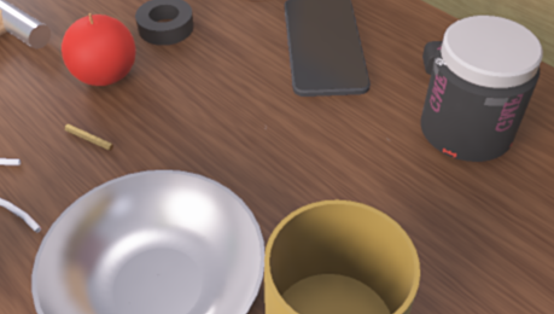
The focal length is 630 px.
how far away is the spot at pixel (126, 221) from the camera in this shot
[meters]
0.487
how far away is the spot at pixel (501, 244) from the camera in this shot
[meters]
0.491
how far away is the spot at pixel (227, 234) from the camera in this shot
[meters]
0.475
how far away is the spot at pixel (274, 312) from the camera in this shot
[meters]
0.375
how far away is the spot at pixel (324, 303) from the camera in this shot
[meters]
0.453
